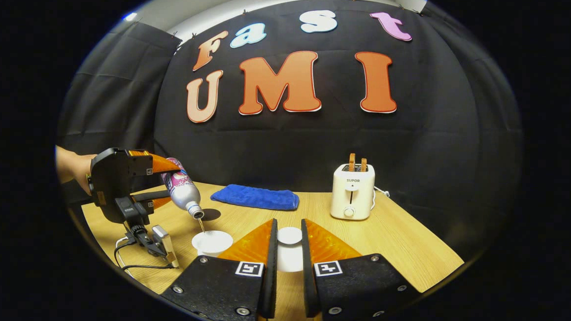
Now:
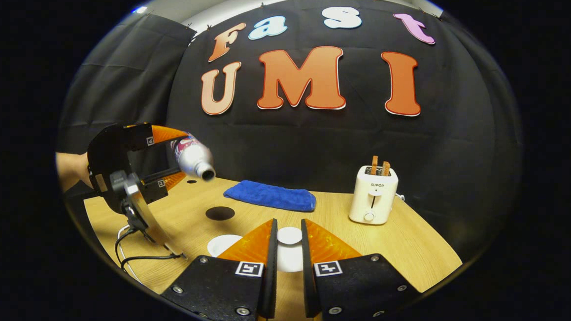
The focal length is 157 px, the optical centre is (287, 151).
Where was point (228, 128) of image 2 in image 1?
[213, 134]
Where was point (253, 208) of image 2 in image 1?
[238, 209]
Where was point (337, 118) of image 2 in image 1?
[315, 119]
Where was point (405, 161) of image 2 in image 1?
[385, 157]
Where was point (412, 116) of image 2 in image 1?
[388, 113]
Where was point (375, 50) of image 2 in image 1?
[349, 51]
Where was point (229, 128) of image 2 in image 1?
[213, 134]
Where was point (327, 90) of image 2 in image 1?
[303, 93]
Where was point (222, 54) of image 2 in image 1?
[206, 63]
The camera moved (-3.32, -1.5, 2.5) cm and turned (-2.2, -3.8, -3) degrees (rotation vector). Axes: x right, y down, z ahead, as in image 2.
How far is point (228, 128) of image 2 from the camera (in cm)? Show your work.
In image 1: (213, 134)
Lens distortion: too large to triangulate
Depth ≈ 70.0 cm
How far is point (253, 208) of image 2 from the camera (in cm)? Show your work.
In image 1: (238, 209)
Lens distortion: too large to triangulate
Depth ≈ 48.1 cm
